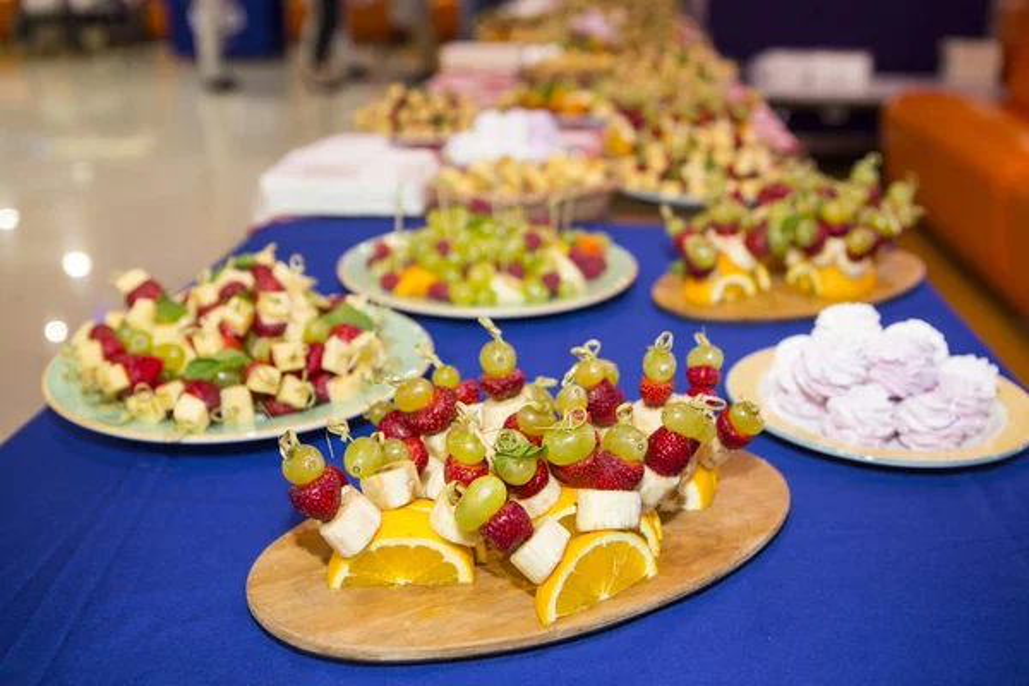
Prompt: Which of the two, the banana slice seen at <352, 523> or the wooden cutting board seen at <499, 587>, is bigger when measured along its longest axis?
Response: The wooden cutting board.

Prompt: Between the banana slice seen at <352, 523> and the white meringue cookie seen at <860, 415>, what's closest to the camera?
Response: The banana slice.

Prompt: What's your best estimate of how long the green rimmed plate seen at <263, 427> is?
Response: 27.6 cm.

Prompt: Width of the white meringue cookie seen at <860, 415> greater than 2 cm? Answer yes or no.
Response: Yes.

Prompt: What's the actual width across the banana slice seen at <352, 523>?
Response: 2.5 cm.

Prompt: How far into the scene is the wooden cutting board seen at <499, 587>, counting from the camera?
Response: 94.5 cm.

